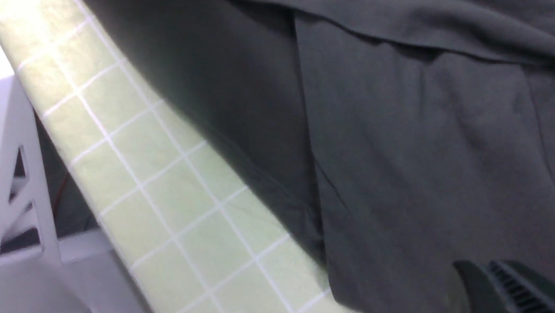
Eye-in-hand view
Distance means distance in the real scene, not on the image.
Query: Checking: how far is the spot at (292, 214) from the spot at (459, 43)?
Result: I'd say 0.179m.
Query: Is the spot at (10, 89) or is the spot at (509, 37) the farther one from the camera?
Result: That's the spot at (10, 89).
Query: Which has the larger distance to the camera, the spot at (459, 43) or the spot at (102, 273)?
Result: Probably the spot at (102, 273).
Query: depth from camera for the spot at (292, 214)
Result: The depth is 0.346m.
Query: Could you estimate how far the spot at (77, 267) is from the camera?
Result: Roughly 0.581m from the viewpoint.
